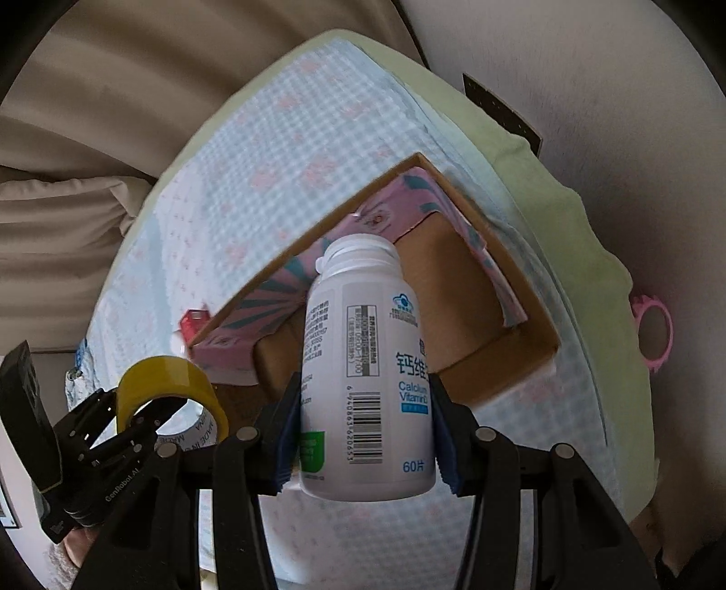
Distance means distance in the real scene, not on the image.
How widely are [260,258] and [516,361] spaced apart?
0.327 m

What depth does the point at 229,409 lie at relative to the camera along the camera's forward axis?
0.909ft

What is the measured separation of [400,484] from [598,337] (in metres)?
0.254

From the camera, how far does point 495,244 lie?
156 mm

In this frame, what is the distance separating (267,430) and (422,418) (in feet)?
0.171

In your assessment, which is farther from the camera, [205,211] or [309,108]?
[205,211]

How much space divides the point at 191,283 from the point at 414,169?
42.2cm

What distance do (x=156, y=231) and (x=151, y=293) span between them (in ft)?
0.481

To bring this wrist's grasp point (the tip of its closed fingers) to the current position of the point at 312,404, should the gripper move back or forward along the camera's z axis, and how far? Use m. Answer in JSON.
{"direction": "back", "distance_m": 0.037}

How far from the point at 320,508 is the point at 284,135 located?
545 mm

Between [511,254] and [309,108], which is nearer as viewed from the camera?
[511,254]

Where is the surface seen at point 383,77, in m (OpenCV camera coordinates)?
(0.030, -0.332, 0.293)

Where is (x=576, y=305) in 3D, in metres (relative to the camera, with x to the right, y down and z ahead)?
(0.208, -0.003, 0.211)

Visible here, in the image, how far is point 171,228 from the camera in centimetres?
47.2

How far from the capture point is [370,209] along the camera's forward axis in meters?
0.210

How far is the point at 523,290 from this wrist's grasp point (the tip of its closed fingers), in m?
0.111

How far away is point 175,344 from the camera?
424 mm

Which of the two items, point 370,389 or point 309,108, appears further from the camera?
point 309,108

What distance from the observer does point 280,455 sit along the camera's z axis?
2.82 inches

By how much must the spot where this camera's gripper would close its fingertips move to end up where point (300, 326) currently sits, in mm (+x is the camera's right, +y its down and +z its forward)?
(-75, -16, 194)

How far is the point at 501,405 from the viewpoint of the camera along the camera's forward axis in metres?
0.231

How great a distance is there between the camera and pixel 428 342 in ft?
0.857

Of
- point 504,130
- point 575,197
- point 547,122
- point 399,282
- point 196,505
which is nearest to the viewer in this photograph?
point 196,505

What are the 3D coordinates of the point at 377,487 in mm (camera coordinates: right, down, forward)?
(5, 55, 74)

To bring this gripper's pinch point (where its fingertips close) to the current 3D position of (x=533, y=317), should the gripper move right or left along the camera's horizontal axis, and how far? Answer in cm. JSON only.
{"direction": "right", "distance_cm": 10.5}

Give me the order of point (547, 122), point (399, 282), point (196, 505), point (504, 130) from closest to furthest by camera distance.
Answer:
point (196, 505) → point (399, 282) → point (504, 130) → point (547, 122)

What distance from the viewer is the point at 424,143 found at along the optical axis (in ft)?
0.890
